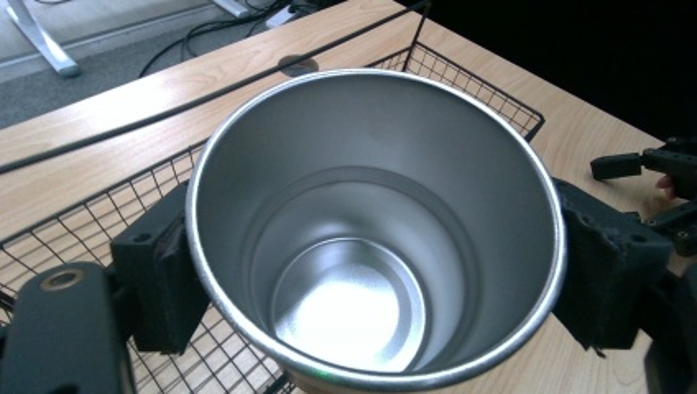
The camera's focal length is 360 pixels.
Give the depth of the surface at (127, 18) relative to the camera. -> ~157 centimetres.
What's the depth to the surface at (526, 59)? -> ~69 centimetres.
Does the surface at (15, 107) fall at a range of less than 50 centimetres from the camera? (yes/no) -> No.
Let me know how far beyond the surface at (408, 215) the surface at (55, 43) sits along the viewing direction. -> ~126 centimetres.
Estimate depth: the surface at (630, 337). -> ~7 centimetres.
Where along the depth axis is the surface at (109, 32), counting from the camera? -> ~154 centimetres.
